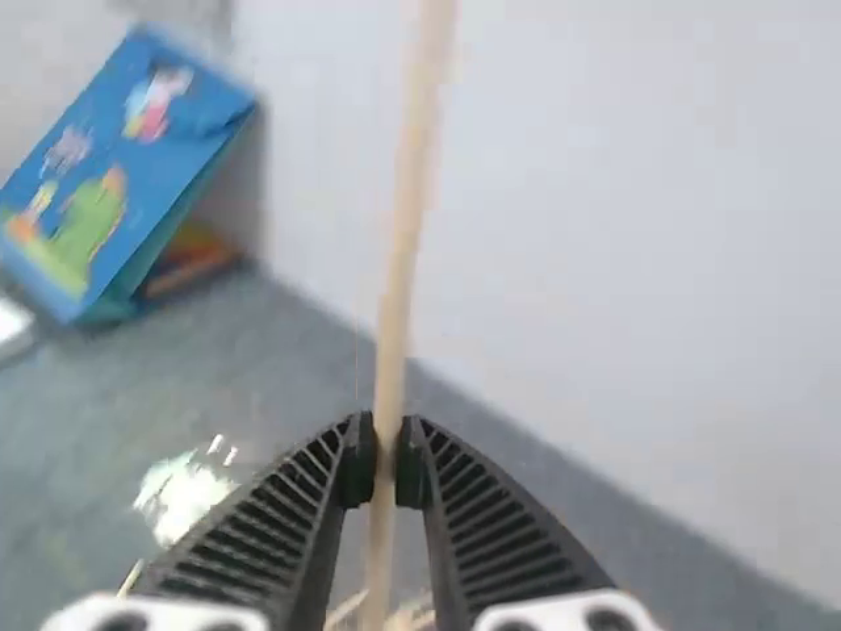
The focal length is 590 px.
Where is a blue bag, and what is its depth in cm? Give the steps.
Pixel: (118, 197)
Edge pixels: (34, 305), (186, 50)
Size in pixels = sqrt((186 - 34)^2 + (305 - 50)^2) = 297 px
Physical size ≈ 29.8 cm
Distance from the camera = focal length * physical size / size in pixels = 590 * 29.8 / 297 = 59.2 cm
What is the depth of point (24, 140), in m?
0.742
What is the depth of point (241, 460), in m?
0.470
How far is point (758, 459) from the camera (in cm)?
46.7
